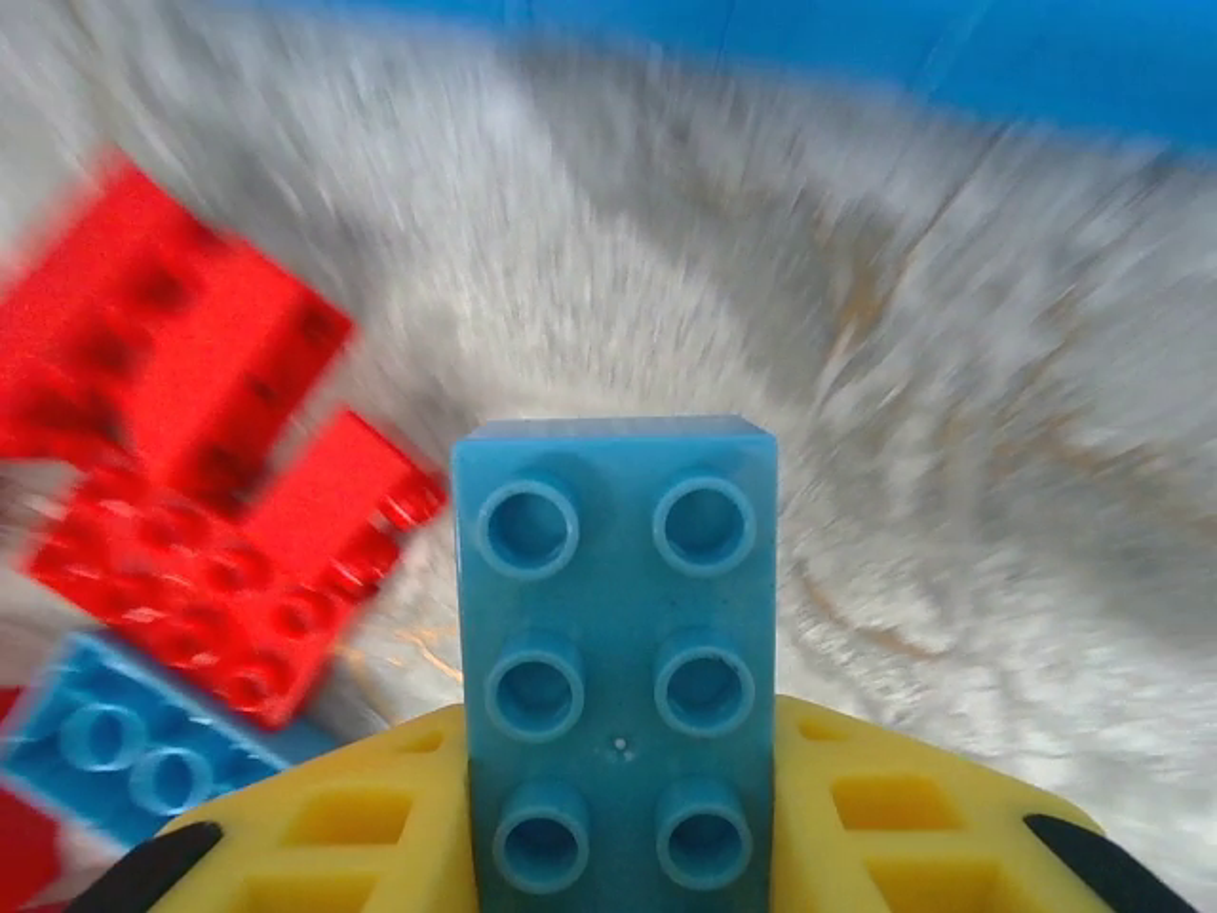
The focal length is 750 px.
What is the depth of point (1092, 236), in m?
0.177
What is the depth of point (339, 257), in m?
0.174
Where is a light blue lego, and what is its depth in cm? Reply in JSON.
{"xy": [615, 537], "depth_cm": 7.0}
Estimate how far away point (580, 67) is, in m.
0.178
